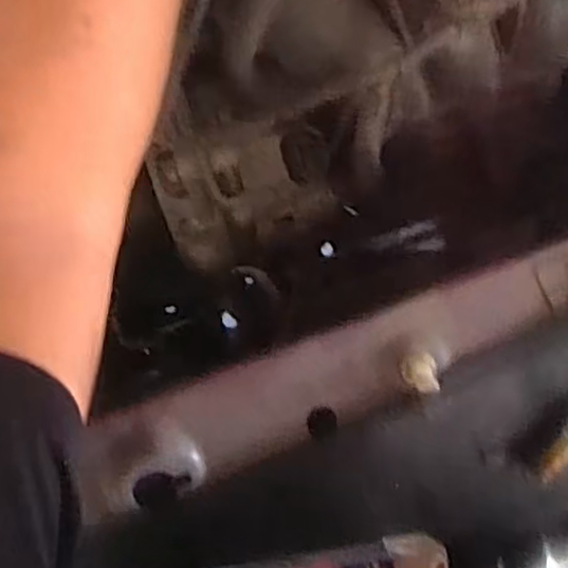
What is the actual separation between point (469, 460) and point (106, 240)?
0.711 ft

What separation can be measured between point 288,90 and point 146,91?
14.7 cm

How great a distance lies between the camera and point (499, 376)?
15.12 inches

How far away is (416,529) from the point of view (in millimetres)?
380

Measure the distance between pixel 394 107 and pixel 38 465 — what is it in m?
0.291

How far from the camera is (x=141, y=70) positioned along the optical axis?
30.4 centimetres

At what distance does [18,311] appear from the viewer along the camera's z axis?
0.262m

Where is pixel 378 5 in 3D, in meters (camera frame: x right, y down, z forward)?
(0.053, -0.157, 0.420)

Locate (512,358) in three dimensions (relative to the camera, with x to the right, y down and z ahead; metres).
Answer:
(0.118, 0.038, 0.383)

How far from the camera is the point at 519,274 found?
382mm

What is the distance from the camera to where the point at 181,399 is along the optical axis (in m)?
0.367

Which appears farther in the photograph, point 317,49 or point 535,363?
point 317,49

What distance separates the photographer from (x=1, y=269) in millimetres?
263

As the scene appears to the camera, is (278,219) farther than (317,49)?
Yes

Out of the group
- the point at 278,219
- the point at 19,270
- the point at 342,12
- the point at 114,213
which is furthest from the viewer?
the point at 278,219

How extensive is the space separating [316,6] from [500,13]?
0.339ft

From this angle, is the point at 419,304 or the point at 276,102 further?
the point at 276,102

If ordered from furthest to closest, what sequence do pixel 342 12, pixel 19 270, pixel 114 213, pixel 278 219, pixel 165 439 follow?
pixel 278 219 → pixel 342 12 → pixel 165 439 → pixel 114 213 → pixel 19 270

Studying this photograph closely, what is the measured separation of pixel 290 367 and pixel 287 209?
139mm

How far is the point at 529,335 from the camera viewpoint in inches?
15.00

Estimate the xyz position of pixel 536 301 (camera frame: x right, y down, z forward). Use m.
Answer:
(0.129, 0.009, 0.379)

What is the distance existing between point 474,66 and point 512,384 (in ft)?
0.609

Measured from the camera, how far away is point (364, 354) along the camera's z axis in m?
0.373
